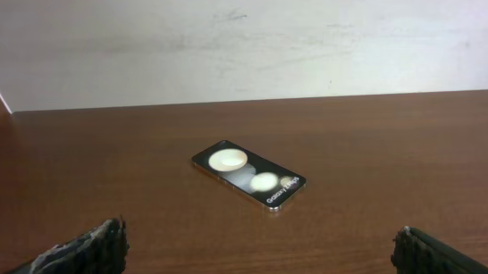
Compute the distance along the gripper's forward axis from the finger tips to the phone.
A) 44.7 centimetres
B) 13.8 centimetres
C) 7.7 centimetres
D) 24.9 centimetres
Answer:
D
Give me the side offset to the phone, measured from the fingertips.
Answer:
Left 0.5 centimetres
